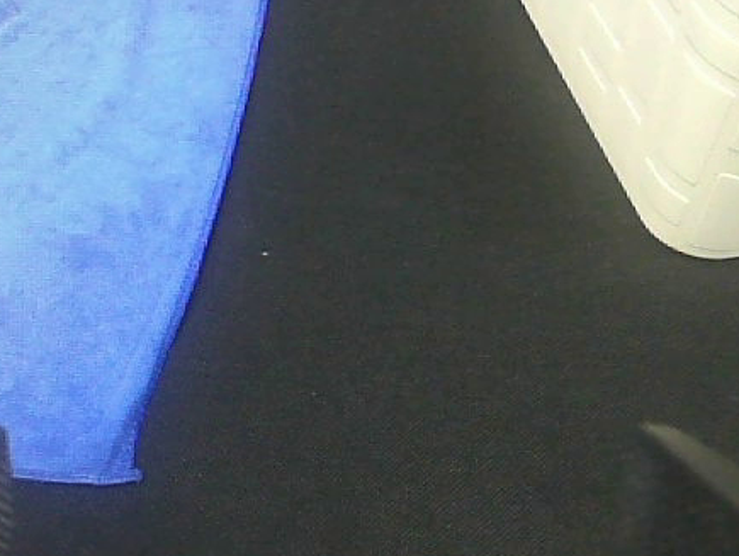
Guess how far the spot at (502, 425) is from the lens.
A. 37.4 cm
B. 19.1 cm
A

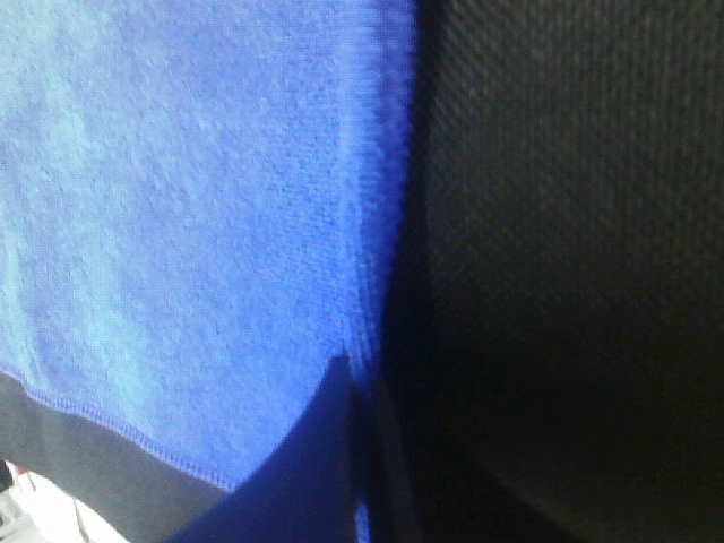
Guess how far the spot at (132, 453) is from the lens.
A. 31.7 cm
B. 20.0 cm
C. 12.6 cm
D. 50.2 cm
B

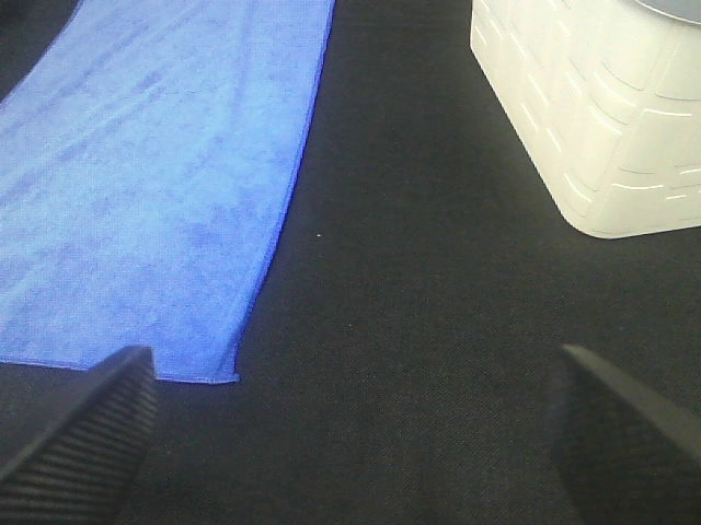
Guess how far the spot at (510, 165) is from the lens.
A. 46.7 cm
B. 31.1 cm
A

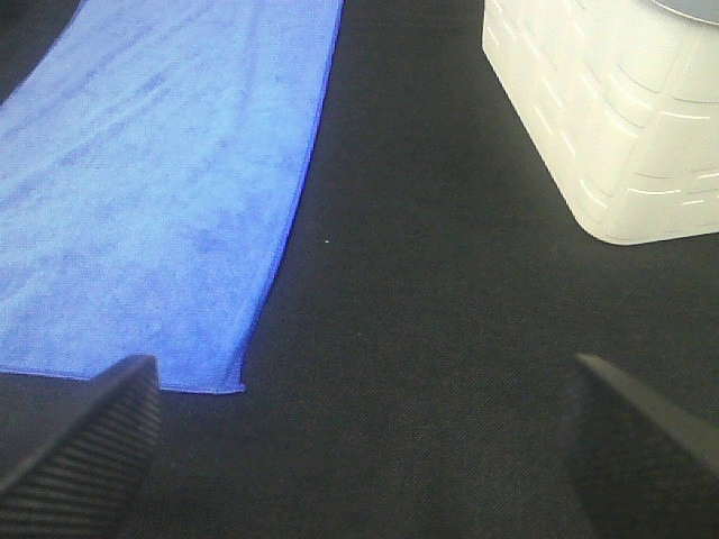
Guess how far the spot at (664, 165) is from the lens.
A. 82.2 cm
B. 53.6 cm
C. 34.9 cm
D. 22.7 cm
C

